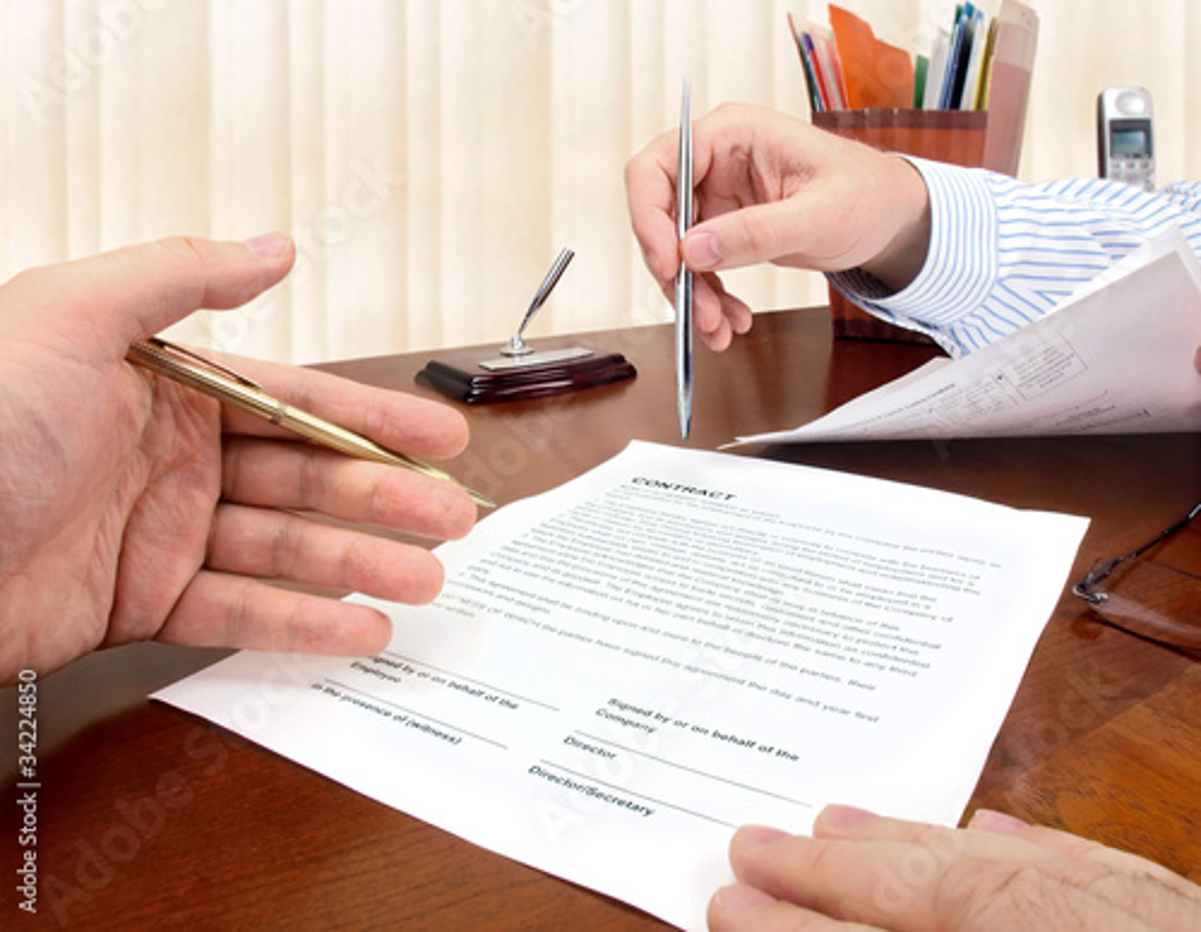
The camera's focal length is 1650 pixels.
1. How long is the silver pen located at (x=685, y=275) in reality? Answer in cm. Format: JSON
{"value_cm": 14.3}
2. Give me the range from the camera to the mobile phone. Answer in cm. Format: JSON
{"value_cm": 94.6}
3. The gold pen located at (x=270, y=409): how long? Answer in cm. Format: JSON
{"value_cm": 12.2}
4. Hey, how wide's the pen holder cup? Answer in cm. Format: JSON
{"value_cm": 10.2}
